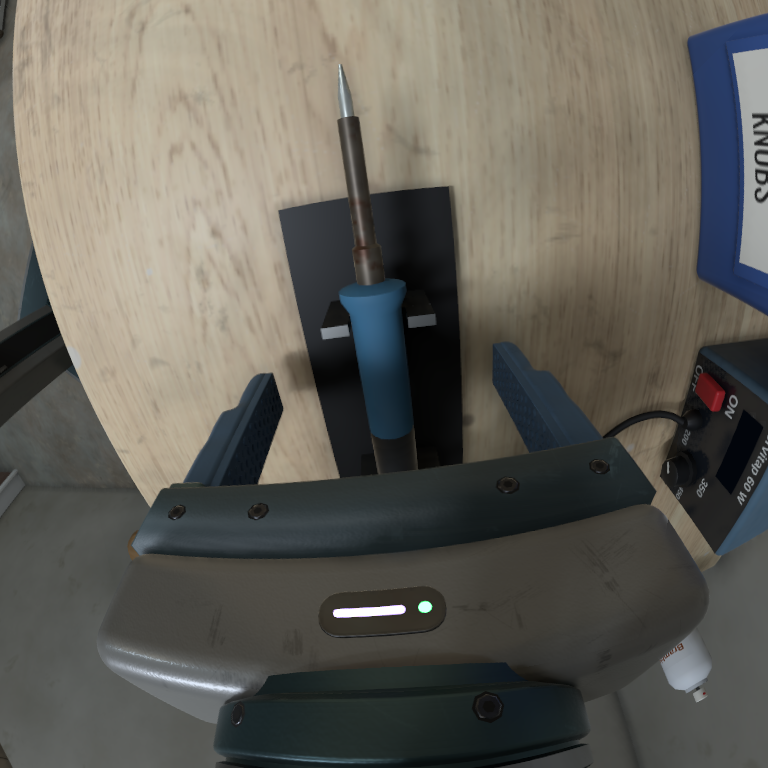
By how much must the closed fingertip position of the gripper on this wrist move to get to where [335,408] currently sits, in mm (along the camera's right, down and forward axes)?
(-24, 15, 21)

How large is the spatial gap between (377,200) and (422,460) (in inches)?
4.94

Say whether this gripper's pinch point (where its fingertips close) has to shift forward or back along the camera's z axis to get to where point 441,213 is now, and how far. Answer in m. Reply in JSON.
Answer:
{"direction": "back", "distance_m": 0.022}

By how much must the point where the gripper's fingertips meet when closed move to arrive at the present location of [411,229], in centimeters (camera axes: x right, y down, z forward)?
(1.1, -6.0, -1.9)

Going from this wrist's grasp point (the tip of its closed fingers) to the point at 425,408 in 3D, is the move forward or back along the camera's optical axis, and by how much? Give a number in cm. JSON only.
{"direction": "forward", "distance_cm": 2.3}

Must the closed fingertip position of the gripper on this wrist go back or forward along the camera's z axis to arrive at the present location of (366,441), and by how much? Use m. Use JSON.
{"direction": "forward", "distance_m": 0.032}

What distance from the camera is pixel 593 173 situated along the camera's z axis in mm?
136

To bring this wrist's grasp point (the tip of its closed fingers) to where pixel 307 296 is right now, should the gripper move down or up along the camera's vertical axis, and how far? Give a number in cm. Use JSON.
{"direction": "up", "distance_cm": 3.5}

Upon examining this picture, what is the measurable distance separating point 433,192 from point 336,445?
0.132 metres

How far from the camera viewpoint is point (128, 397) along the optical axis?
18.6cm

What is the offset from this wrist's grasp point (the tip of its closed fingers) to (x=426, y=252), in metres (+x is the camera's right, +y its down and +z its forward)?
(0.018, -0.052, -0.014)

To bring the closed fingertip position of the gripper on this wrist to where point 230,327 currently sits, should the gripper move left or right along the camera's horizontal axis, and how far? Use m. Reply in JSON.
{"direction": "left", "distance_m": 0.074}

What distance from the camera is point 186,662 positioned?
4.1 cm

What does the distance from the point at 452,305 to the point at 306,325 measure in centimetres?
6.5

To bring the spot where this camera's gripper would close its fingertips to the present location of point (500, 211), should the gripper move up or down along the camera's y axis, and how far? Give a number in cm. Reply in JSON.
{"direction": "up", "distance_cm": 7.2}

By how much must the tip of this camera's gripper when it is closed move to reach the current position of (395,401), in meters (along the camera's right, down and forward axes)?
(0.004, 0.009, -0.026)

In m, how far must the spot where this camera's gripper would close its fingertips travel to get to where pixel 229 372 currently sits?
0.080

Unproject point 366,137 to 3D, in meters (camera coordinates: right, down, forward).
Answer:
(-0.007, -0.100, 0.130)

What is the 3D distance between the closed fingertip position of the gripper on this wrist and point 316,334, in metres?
0.036

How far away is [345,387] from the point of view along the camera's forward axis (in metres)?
0.180
